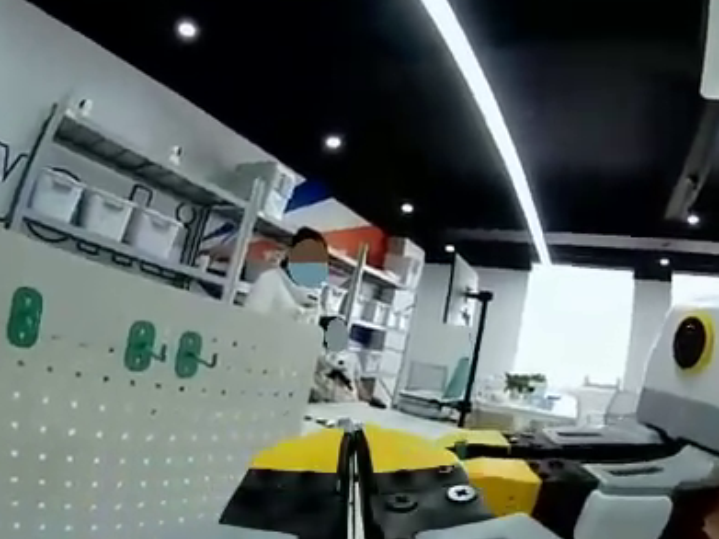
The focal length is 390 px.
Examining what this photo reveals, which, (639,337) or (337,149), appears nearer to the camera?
(337,149)

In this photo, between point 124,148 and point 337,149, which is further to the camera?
point 337,149

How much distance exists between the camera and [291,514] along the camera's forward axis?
6.4cm

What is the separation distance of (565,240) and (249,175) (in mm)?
3941

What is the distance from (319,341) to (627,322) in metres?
5.869

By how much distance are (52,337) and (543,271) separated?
246.98 inches

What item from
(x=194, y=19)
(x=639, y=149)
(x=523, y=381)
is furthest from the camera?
(x=523, y=381)

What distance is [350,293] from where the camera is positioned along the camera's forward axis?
379.6 centimetres

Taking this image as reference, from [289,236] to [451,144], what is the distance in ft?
5.692

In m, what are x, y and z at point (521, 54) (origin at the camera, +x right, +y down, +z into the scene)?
(1.100, -1.416, 2.150)

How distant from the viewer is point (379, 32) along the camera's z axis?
7.458 feet

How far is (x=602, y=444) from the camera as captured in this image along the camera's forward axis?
127mm

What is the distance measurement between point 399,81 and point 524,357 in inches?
172.80

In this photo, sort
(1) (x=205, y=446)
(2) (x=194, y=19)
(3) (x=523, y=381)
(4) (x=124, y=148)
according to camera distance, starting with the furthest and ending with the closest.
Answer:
(3) (x=523, y=381) > (2) (x=194, y=19) > (4) (x=124, y=148) > (1) (x=205, y=446)

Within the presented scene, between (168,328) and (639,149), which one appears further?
(639,149)

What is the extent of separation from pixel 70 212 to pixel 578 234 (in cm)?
525.0

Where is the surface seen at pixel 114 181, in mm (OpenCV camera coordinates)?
(-1713, -599, 2289)

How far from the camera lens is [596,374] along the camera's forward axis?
475.5 centimetres

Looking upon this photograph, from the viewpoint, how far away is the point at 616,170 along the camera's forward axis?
121.07 inches

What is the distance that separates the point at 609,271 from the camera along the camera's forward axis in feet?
16.713

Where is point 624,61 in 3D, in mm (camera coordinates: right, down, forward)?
(1770, -1327, 1847)

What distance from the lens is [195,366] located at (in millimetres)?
333

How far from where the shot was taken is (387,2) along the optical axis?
6.547 ft
